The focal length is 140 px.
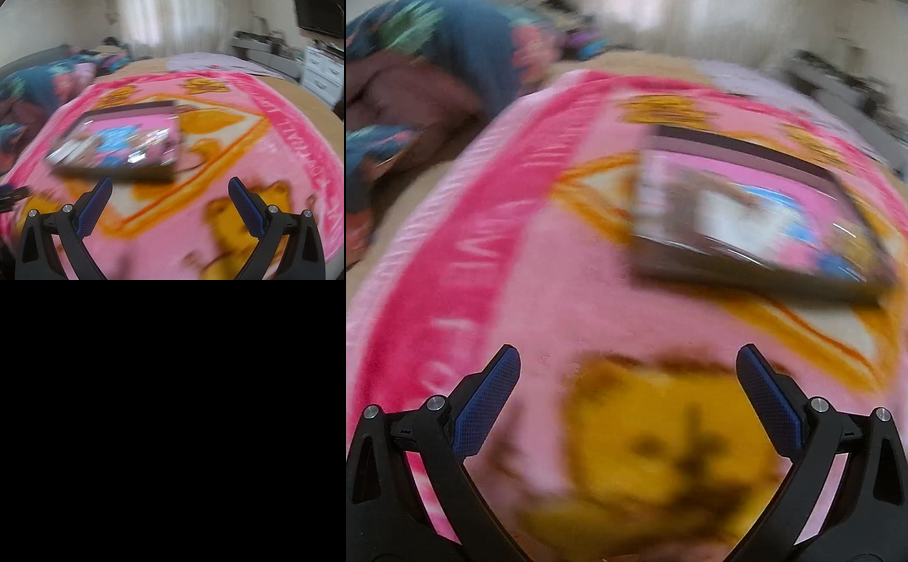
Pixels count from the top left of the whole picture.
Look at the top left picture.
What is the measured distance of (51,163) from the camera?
0.723 feet

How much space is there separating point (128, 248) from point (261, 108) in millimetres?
460

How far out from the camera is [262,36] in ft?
5.107

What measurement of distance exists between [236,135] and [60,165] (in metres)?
0.366

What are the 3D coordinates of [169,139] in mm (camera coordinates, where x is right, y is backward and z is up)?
(-4, -263, 0)

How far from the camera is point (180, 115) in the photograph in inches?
14.85

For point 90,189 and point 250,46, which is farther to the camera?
point 250,46

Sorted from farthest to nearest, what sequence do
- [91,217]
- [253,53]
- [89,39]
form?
[89,39] > [253,53] > [91,217]

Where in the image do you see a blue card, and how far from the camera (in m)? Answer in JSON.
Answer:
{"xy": [115, 137], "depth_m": 0.325}

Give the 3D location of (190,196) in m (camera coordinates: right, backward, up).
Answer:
(0.026, -0.192, -0.081)

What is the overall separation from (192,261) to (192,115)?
32.1 centimetres

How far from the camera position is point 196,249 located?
0.130 metres

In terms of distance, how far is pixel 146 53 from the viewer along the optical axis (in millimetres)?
2376

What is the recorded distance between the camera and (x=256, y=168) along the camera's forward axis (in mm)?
210

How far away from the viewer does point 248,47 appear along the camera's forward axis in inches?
69.40

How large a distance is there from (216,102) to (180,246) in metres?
0.391

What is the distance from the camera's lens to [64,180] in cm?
22.5

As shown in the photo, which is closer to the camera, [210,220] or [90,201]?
[90,201]
